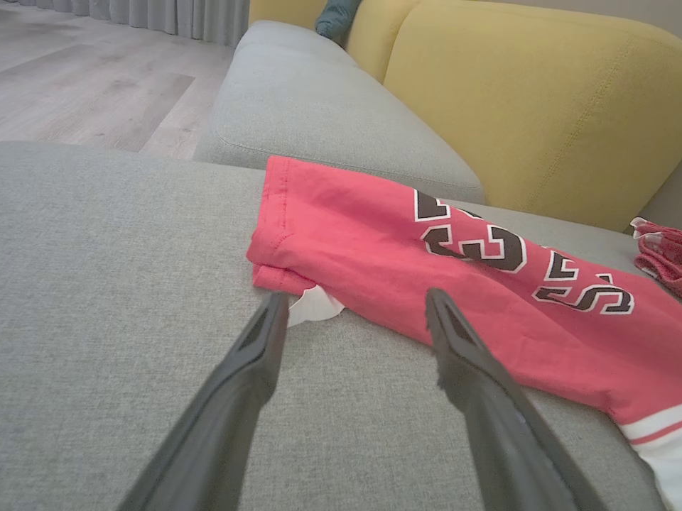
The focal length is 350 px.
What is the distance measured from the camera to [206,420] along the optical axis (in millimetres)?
63

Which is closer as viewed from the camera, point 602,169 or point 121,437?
point 121,437

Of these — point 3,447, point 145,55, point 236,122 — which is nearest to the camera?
point 3,447

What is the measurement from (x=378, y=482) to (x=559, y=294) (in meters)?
0.190

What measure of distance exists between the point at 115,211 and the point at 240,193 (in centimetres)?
10.9

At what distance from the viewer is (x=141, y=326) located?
0.653 ft

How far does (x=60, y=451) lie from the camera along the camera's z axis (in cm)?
14.4

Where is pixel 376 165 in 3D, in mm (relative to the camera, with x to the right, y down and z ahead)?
(65, -162, 630)

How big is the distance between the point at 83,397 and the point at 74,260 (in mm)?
106

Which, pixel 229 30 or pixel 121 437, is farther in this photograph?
pixel 229 30

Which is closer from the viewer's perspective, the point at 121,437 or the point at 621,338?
the point at 121,437

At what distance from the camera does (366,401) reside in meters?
0.192

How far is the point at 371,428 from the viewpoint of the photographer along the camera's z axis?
18.1 centimetres

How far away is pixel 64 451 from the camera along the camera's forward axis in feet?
0.475

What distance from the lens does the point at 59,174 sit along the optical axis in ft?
1.038

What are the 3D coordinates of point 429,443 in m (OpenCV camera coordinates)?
(0.048, 0.103, 0.181)

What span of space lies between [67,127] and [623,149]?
5.281 ft

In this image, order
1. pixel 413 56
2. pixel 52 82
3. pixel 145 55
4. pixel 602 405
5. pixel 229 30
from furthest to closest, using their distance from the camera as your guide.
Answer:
pixel 229 30
pixel 145 55
pixel 52 82
pixel 413 56
pixel 602 405

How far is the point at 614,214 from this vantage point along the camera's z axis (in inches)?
27.83

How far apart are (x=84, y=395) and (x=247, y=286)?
0.107m

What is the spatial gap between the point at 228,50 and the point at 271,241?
353.4 cm

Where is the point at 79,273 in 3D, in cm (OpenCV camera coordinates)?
(-16.6, 1.1, 22.1)

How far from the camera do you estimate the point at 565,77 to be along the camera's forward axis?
0.606 m
